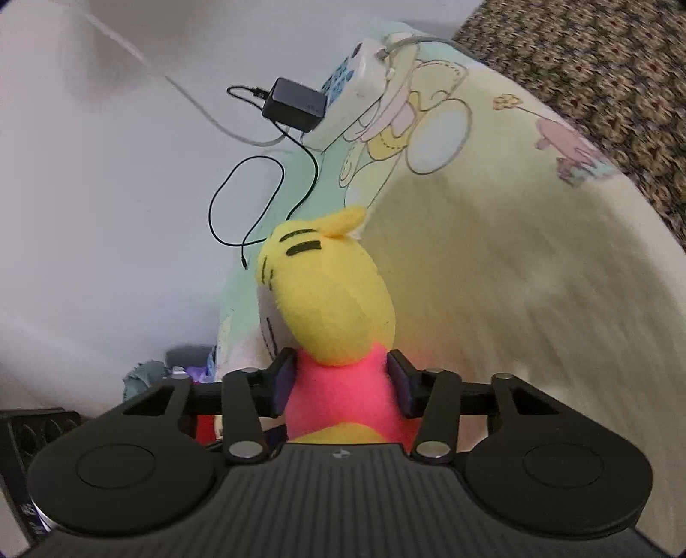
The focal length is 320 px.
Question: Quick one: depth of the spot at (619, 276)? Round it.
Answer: approximately 4 in

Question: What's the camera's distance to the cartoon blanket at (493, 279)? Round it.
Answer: approximately 6 in

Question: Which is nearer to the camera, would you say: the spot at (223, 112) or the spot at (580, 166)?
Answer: the spot at (580, 166)

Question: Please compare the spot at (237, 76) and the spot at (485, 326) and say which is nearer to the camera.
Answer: the spot at (485, 326)

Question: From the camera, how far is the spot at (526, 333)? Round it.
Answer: approximately 5 in

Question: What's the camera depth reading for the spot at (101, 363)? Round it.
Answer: approximately 41 in

